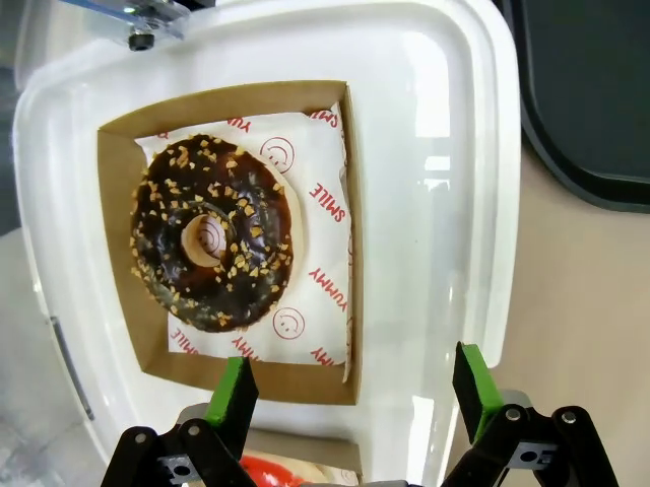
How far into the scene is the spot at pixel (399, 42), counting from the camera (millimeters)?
141 mm
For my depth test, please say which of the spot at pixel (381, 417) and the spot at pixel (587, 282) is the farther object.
the spot at pixel (381, 417)
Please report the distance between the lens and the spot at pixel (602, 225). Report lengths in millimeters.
150 mm
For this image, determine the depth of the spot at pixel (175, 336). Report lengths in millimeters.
205 mm
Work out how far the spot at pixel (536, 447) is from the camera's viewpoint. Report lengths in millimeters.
81 mm
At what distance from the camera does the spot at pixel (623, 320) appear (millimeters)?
158 mm
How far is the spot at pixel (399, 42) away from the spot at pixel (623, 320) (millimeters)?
191 mm
